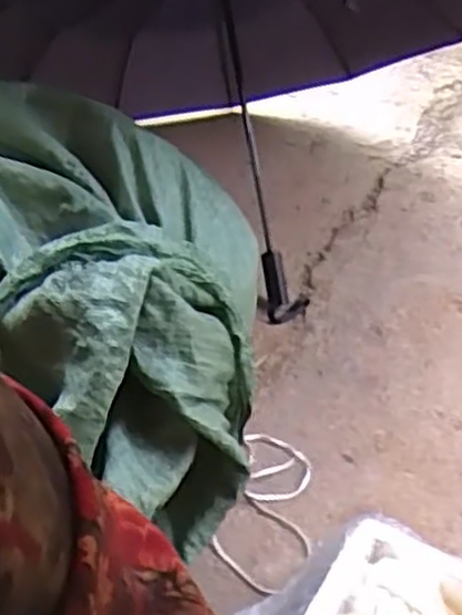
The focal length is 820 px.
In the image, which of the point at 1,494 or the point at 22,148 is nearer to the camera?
the point at 1,494

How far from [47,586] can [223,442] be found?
56.8 centimetres

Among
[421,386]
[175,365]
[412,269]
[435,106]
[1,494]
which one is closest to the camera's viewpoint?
[1,494]

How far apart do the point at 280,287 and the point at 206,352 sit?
57.6cm

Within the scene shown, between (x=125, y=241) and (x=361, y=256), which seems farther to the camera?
(x=361, y=256)

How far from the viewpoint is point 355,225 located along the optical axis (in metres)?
1.536

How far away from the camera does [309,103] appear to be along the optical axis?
1926mm

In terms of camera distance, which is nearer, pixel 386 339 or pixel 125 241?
pixel 125 241

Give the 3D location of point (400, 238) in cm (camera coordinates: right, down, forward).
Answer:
(30.6, -12.6, 149.2)

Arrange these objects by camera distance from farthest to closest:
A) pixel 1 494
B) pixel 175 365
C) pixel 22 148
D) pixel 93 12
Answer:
pixel 93 12 → pixel 22 148 → pixel 175 365 → pixel 1 494

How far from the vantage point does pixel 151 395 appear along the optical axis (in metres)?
0.803

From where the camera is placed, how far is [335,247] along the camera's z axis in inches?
58.61

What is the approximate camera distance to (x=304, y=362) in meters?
1.259

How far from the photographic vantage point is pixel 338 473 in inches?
42.46

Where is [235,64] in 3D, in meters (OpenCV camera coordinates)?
(0.009, -0.501, 1.679)

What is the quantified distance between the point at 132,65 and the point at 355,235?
60.8cm

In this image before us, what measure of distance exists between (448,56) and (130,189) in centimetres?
129.1

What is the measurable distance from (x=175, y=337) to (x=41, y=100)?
433mm

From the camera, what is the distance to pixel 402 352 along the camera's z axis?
4.149 ft

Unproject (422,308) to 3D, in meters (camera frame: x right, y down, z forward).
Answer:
(0.308, 0.001, 1.332)

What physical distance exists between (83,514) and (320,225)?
1337mm

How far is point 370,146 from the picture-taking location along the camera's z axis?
1740 mm

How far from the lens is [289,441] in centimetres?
111.7
